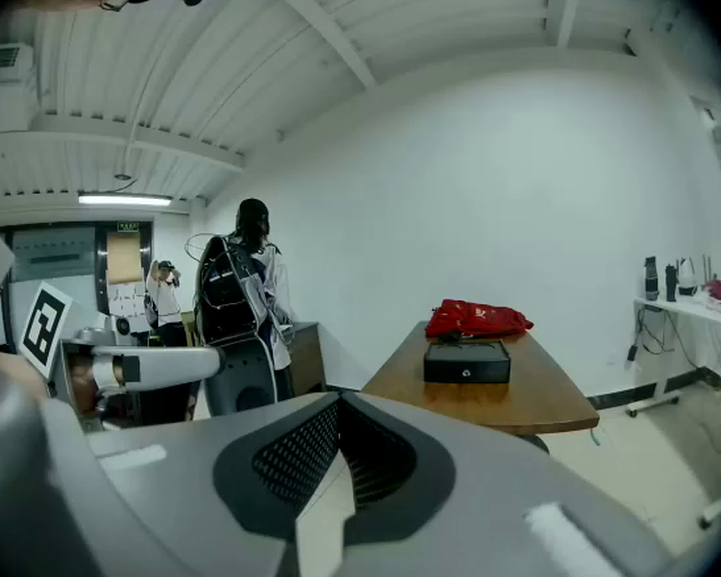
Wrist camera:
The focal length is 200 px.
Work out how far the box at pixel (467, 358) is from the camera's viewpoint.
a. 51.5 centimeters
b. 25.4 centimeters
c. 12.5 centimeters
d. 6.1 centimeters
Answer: a.
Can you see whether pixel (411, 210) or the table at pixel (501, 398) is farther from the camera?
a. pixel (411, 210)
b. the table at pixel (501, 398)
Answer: a.
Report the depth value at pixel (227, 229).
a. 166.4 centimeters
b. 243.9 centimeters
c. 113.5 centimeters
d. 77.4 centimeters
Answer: b.
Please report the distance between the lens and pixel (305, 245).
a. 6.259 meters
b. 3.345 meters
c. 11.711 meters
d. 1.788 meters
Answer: d.
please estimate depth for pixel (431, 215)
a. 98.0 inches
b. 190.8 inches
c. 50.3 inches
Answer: c.
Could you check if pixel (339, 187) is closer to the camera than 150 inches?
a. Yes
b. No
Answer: a.
